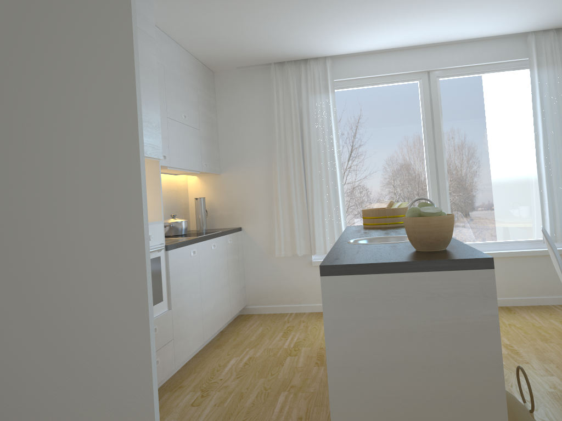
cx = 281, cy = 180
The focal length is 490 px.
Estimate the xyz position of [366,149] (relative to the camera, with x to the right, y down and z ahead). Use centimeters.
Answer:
(92, -33, 523)

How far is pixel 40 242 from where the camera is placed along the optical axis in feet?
3.22

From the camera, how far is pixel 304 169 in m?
5.21

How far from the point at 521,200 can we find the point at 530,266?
665mm

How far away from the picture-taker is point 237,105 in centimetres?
540

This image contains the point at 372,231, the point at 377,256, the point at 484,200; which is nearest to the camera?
the point at 377,256

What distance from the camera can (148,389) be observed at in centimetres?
93

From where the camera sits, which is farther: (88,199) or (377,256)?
(377,256)

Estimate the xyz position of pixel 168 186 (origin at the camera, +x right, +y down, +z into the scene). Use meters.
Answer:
(-1.15, 0.06, 4.93)

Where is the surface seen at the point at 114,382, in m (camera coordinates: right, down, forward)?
(-0.32, 0.39, 0.94)

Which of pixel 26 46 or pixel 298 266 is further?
pixel 298 266

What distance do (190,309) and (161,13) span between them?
2.28 metres

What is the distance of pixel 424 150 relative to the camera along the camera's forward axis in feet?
16.8

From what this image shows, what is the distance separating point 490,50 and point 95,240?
4.93 m

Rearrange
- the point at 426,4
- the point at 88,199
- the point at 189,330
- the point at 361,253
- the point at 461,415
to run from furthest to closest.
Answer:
the point at 426,4 → the point at 189,330 → the point at 361,253 → the point at 461,415 → the point at 88,199

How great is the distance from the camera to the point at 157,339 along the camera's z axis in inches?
123

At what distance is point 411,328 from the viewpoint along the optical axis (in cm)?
171

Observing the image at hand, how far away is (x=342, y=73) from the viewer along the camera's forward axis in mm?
5210

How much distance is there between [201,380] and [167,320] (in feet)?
1.64

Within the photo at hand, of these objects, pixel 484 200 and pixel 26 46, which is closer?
pixel 26 46

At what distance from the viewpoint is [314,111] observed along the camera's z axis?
204 inches

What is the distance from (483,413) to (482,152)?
12.5 feet

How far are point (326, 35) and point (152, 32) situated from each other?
5.73 feet
